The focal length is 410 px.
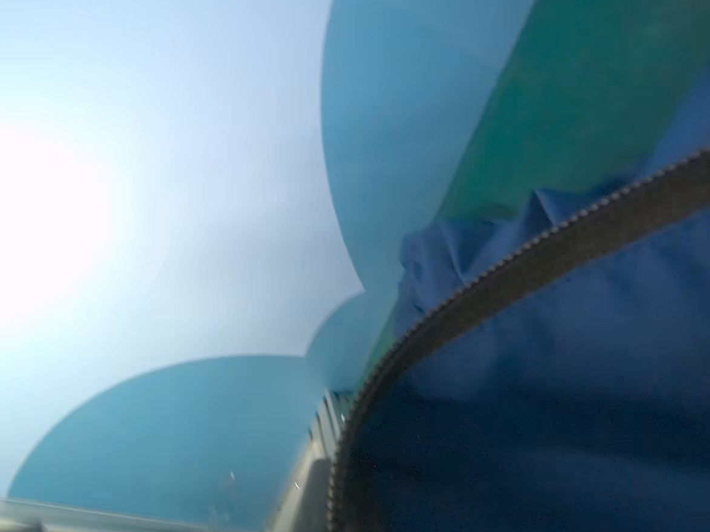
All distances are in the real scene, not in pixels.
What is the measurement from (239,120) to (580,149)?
0.347 metres

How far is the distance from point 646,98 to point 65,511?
0.836m

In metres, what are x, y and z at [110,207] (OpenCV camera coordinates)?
(-0.291, -0.066, 0.459)

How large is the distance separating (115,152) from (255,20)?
0.694ft

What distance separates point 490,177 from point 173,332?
1.423 feet

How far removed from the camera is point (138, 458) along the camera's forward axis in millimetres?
593

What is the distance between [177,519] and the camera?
655 mm

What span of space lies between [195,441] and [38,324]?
26.5cm

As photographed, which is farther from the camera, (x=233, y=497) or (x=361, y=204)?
(x=233, y=497)

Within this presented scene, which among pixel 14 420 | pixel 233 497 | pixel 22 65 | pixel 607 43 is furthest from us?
pixel 233 497

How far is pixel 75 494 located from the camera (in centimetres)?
59.1

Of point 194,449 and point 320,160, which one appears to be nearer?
point 320,160

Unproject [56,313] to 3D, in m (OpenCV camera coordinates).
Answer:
(-0.376, 0.055, 0.487)

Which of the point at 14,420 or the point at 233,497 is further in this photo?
the point at 233,497

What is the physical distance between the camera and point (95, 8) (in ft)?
1.275

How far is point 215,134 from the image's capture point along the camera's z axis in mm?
460

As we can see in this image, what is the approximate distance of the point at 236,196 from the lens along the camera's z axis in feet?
1.610

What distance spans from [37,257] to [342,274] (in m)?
0.375

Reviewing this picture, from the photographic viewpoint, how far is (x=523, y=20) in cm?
49.5

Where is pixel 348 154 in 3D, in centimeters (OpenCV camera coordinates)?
(-1.0, -13.3, 50.5)

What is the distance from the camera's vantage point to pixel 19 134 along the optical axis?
410mm

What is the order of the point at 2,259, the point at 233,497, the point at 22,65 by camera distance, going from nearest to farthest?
the point at 22,65 < the point at 2,259 < the point at 233,497

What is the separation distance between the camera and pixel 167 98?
0.434 m
